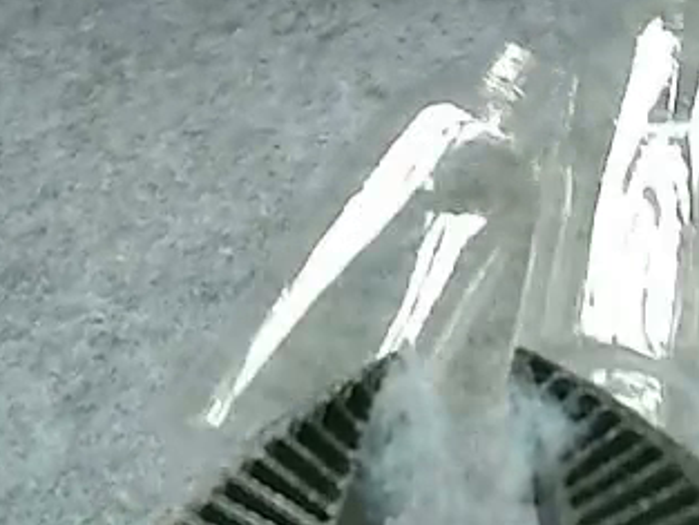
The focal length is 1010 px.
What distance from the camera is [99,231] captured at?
0.839 ft

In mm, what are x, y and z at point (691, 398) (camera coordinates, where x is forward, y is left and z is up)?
(194, -67, -27)

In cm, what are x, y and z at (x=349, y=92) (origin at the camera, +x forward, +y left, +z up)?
(26.1, 0.0, 4.4)

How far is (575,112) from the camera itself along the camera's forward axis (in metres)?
0.203

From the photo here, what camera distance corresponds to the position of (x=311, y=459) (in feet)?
0.371

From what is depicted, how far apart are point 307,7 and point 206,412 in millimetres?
121

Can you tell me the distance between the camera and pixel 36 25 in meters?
0.306

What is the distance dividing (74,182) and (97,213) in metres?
0.014

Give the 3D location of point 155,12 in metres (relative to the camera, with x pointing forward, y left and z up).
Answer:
(0.297, 0.056, 0.072)

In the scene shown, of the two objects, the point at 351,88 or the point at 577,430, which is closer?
the point at 577,430

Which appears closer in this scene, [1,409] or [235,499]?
[235,499]

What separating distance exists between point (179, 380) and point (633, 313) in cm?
10.1

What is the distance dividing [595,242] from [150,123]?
134mm

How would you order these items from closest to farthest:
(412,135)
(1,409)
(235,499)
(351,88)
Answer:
(235,499) → (412,135) → (1,409) → (351,88)

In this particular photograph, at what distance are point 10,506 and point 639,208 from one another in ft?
0.468

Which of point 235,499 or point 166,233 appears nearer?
point 235,499

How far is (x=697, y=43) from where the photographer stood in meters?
0.209

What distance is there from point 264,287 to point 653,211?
0.092 meters

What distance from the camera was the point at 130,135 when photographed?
27.1 cm

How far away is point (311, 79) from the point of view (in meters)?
0.267

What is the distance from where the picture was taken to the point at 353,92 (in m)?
0.261

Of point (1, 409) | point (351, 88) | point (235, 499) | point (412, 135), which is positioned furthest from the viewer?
point (351, 88)

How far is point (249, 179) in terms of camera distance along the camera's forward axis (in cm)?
25.3
